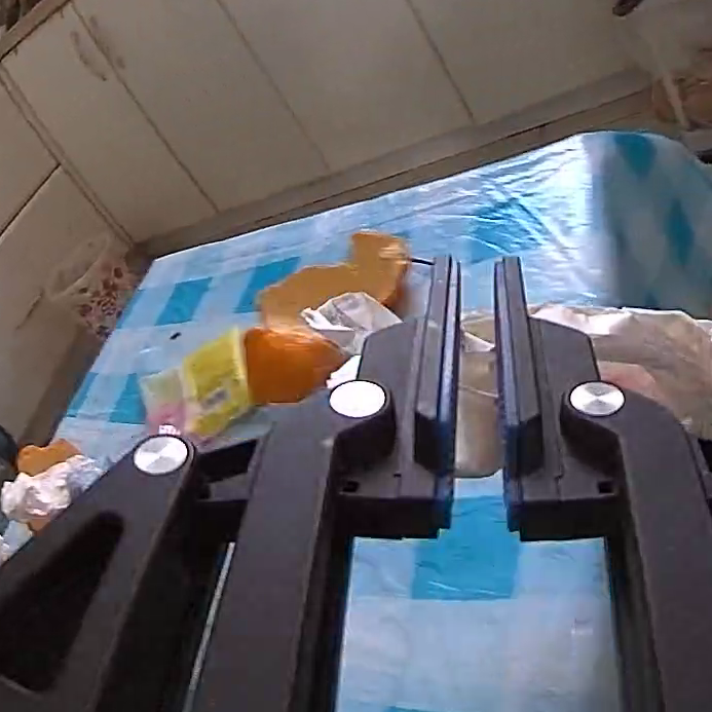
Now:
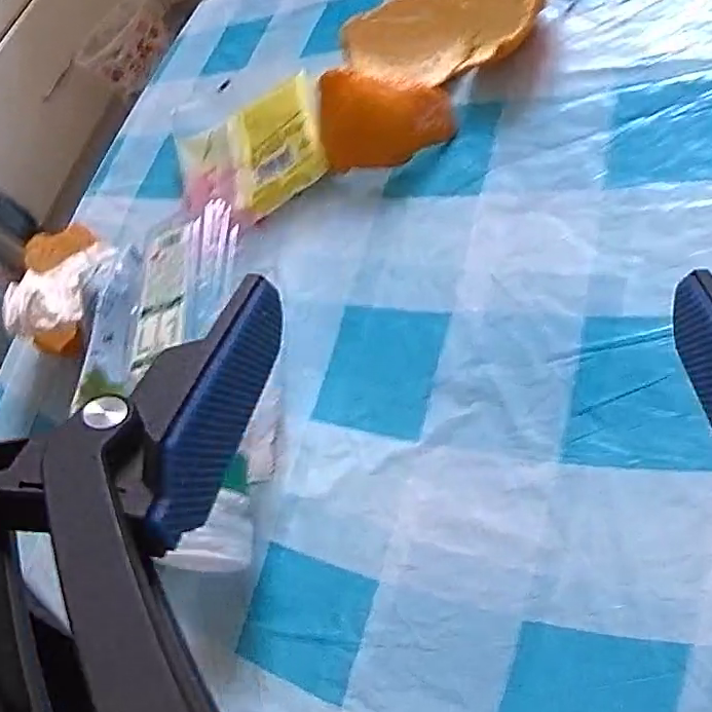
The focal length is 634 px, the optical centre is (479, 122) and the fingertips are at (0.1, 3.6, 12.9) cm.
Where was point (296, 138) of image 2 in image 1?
[230, 379]
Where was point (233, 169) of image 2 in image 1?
[184, 402]
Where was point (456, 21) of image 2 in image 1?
[345, 287]
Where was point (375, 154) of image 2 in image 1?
[284, 393]
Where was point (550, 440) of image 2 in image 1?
[403, 585]
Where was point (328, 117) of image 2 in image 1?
[251, 365]
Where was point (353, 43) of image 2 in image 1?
[267, 308]
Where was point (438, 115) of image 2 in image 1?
[330, 361]
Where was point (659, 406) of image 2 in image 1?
[475, 557]
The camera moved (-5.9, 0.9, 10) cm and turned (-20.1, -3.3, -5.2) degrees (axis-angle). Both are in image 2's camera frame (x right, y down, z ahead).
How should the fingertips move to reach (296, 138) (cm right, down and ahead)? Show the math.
Same point in image 1: (230, 379)
Lens distortion: too large to triangulate
Estimated depth ≈ 34.3 cm
Right of the camera ≈ -10.2 cm
Down from the camera ≈ 0.9 cm
From the fingertips = (right, down, depth) - fingertips = (-10.2, 0.9, 34.3) - (0.1, 3.6, 12.9) = (-10.3, -2.7, 21.4) cm
Between the fingers? no
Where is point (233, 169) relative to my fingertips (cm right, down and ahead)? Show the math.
Same point in image 1: (184, 402)
Lens distortion: too large to triangulate
Estimated depth ≈ 35.3 cm
Right of the camera ≈ -14.5 cm
Down from the camera ≈ 2.7 cm
From the fingertips = (right, down, depth) - fingertips = (-14.5, 2.7, 35.3) - (0.1, 3.6, 12.9) = (-14.6, -0.9, 22.4) cm
Between the fingers? no
